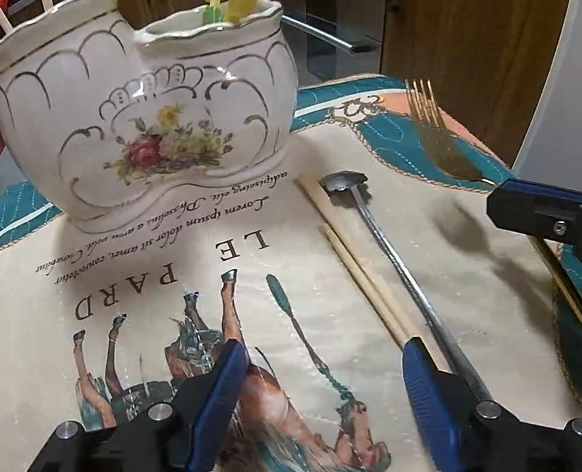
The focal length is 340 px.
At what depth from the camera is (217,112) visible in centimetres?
15.2

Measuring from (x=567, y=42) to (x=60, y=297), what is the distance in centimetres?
43.8

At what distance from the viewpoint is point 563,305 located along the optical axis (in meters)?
0.125

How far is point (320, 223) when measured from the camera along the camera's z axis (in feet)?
0.570

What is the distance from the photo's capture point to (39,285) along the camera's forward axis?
0.159m

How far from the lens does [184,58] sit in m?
0.135

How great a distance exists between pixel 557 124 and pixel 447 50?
0.955 feet

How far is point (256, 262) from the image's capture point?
159 mm

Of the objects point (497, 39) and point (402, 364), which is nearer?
point (402, 364)

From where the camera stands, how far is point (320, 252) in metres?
0.161

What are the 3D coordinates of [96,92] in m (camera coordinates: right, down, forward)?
(-0.090, -0.067, 0.124)

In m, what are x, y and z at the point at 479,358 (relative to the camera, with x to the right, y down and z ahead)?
(0.078, 0.050, 0.117)

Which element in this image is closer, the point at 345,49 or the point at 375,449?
the point at 375,449

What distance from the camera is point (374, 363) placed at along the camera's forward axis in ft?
0.401

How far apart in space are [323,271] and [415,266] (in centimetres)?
4.4

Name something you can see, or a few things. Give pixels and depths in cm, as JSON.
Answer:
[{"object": "cloth", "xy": [161, 256], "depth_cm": 16.7}, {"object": "white floral ceramic holder", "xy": [151, 125], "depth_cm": 15.1}, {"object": "long silver spoon", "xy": [396, 266], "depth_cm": 15.1}]

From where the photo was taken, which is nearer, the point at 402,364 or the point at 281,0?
the point at 402,364

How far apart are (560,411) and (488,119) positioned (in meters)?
0.476
